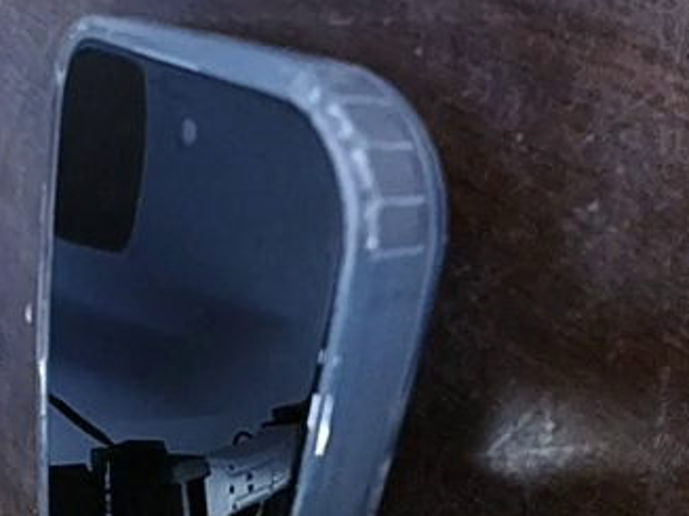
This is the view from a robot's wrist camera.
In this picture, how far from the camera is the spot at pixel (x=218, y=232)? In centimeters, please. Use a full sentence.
The range from the camera to the spot at pixel (x=218, y=232) is 9.1 cm.
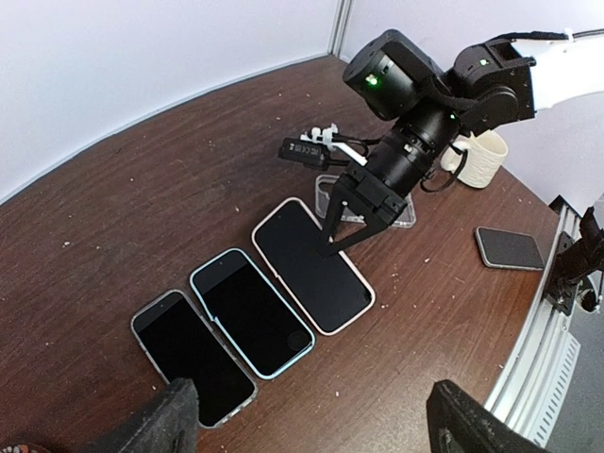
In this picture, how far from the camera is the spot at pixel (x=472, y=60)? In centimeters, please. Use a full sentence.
The range from the camera to the spot at pixel (x=472, y=60) is 23.4 cm.
